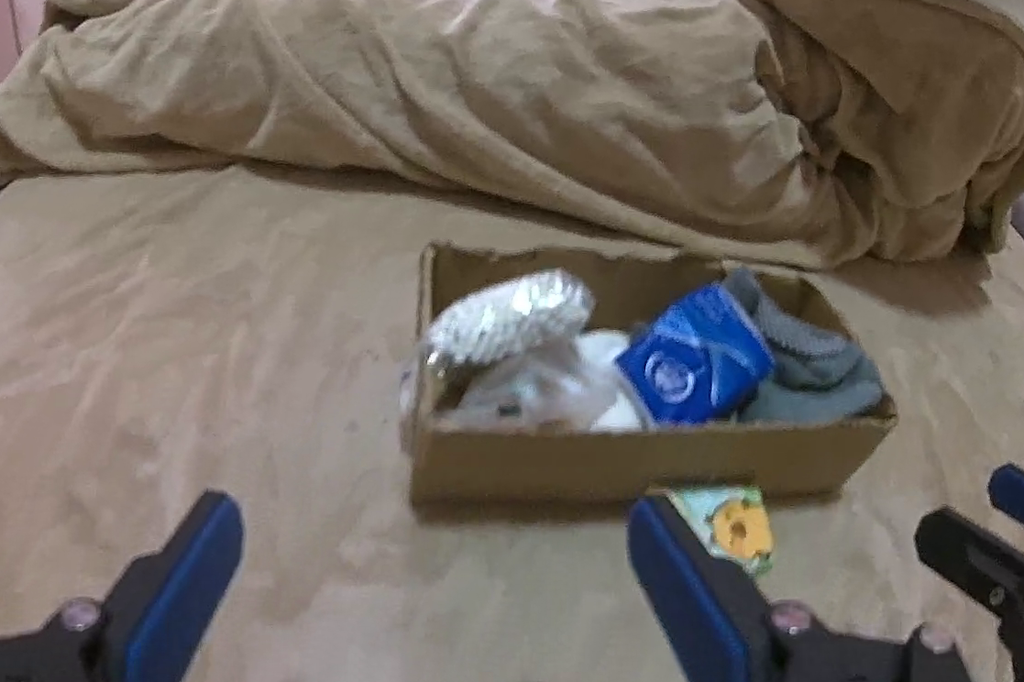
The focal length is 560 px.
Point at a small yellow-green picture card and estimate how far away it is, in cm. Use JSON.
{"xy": [732, 528], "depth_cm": 22.7}
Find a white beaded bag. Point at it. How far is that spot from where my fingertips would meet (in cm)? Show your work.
Where the fingertips would meet: at (428, 502), depth: about 13.1 cm
White beaded bag: at (509, 317), depth: about 24.6 cm
Ahead = object depth - fingertip depth = 24.6 - 13.1 = 11.5 cm
Right of the fingertips: about 3.5 cm
Down from the fingertips: about -5.2 cm
Straight-line distance = sqrt(ahead^2 + right^2 + down^2) = sqrt(11.5^2 + 3.5^2 + (-5.2)^2) = 13.1 cm
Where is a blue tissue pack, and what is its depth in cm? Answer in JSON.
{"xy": [695, 364], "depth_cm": 26.2}
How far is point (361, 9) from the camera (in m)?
0.417
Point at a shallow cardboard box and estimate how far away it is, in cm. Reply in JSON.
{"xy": [635, 464], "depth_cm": 23.0}
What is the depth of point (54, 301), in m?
0.350
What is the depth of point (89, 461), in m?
0.262
